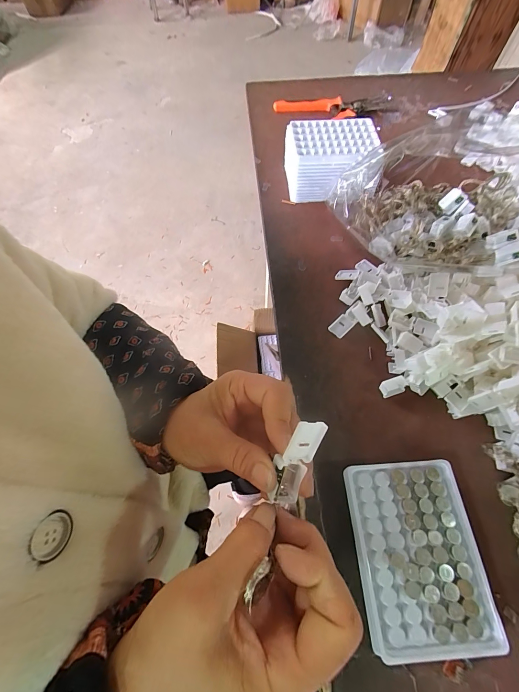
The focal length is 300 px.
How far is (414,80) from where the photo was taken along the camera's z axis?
621 mm

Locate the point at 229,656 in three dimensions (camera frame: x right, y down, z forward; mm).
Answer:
(-13, 135, 138)

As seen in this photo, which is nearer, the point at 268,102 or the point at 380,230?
the point at 380,230

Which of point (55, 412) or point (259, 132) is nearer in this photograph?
point (55, 412)

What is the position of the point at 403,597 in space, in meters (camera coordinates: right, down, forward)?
(0.113, 0.195, 0.244)

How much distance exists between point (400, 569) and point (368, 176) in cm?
45.2

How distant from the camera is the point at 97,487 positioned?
20.6 centimetres

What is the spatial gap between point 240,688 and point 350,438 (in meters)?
0.21

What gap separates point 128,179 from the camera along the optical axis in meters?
1.58

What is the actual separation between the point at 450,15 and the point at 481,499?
4.915 feet

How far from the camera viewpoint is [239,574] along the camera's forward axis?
0.15 metres

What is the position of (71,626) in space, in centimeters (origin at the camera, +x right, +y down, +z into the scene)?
(-9.8, 14.5, 16.4)

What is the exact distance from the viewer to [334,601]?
0.14m

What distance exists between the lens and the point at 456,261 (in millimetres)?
340

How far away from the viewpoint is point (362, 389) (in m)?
0.33

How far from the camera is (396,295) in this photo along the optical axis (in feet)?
1.16

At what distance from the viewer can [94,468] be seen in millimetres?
208

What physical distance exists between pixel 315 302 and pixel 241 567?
292 mm

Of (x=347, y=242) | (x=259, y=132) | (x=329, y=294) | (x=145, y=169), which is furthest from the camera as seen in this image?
(x=145, y=169)

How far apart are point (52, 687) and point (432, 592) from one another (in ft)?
0.83

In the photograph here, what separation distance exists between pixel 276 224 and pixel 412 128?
39.7cm

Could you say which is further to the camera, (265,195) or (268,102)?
(268,102)

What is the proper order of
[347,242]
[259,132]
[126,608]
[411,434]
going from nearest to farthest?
[126,608] < [411,434] < [347,242] < [259,132]
